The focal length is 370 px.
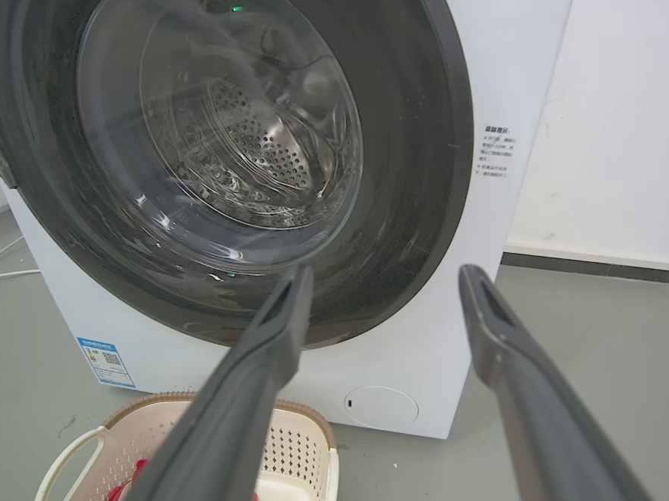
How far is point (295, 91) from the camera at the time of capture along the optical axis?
383 mm

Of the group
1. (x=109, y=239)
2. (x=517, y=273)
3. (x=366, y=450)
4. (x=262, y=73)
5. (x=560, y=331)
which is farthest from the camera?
(x=517, y=273)

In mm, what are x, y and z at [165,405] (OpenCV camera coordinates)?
(-233, 215, 543)

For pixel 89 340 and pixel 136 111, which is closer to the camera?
pixel 136 111

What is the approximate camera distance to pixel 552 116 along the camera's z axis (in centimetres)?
84.2

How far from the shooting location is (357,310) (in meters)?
0.42

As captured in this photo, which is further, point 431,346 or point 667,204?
point 667,204

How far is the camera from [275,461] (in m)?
0.57

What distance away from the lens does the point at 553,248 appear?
1.03 meters

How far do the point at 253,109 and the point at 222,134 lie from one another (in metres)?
0.05

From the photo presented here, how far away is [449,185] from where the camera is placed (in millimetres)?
306

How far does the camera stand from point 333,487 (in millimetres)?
417

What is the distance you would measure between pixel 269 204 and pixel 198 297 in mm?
145

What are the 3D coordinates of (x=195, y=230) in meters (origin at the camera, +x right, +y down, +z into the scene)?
(-0.171, -0.025, 0.486)

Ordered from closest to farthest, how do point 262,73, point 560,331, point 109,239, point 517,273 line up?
point 262,73, point 109,239, point 560,331, point 517,273

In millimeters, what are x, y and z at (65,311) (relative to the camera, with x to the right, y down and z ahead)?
(-414, 94, 620)

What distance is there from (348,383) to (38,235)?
470 millimetres

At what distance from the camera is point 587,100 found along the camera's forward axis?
0.81 m

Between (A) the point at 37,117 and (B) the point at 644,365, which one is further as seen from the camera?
(B) the point at 644,365

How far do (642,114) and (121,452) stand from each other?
1.20 m

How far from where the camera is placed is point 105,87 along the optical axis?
419mm

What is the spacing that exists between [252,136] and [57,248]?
323mm

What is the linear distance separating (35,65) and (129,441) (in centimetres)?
46.2
